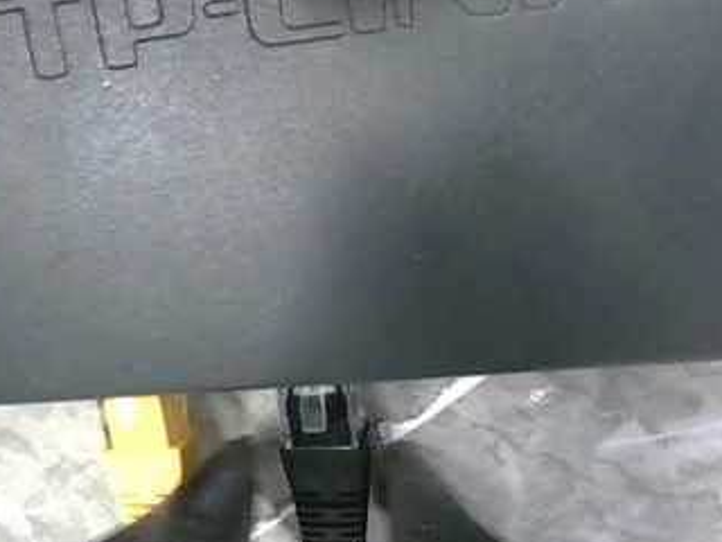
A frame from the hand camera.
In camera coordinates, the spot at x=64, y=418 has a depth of 6.2 inches.
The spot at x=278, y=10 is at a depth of 4.2 inches.
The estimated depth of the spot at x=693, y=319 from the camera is 4.3 inches.
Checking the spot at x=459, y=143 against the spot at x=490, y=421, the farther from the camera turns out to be the spot at x=490, y=421.
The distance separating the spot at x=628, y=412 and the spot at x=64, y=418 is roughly 3.8 inches.
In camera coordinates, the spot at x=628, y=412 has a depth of 5.5 inches.
